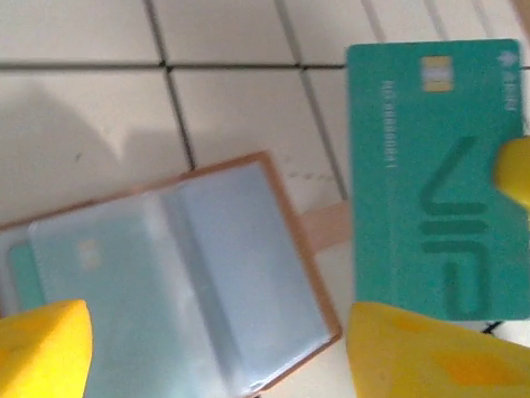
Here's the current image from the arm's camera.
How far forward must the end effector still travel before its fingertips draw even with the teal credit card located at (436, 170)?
51 mm
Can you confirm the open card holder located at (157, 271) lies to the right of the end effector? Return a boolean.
false
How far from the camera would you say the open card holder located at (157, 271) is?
188 mm
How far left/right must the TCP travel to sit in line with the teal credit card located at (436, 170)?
67 mm right
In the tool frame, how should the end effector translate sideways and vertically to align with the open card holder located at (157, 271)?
25 mm left / 53 mm down
